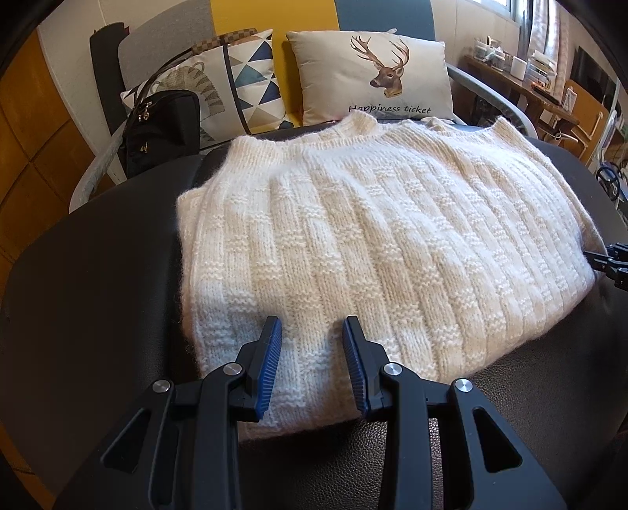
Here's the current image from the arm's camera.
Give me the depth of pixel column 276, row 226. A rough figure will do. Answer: 5 inches.
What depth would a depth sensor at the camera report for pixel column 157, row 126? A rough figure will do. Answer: 19 inches.
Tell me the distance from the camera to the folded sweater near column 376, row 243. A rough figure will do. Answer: 5 inches.
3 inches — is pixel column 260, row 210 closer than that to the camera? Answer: No.
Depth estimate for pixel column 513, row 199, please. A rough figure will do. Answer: 6 inches.
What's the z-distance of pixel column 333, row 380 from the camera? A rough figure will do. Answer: 4 inches.
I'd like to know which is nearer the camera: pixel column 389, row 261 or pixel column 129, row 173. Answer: Pixel column 389, row 261.
